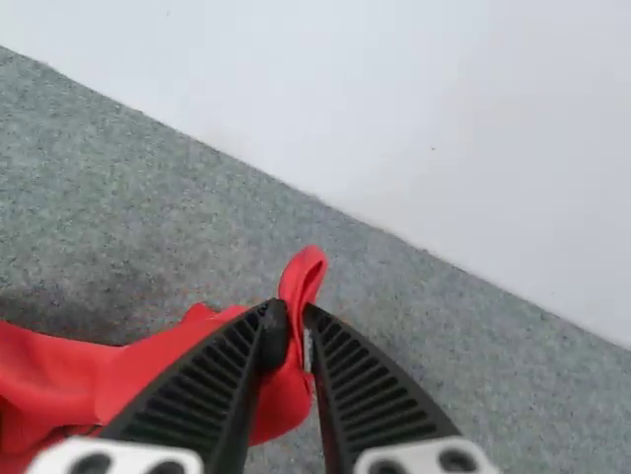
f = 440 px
In the actual world, point (425, 258) is how far from point (105, 25)?
(A) 78 inches
(B) 27 inches
(C) 16 inches
(D) 46 inches
(C) 16 inches
Distance of point (496, 118) from the lens?
(A) 48 inches
(B) 16 inches
(C) 27 inches
(B) 16 inches
i need the depth for point (163, 262)
(A) 16 inches
(B) 27 inches
(A) 16 inches
Estimate how far from the lens point (180, 98) is.
(A) 10 inches
(B) 18 inches
(B) 18 inches
Which is farther away in this picture, point (403, 244) or point (105, 25)?
(A) point (105, 25)
(B) point (403, 244)
(B) point (403, 244)
In three-dimensional space, how far apart are point (403, 244) and point (163, 262)?
(A) 3 inches
(B) 6 inches
(C) 10 inches
(C) 10 inches
Depth estimate for point (425, 258), please.
(A) 9 inches
(B) 20 inches
(C) 45 inches
(B) 20 inches
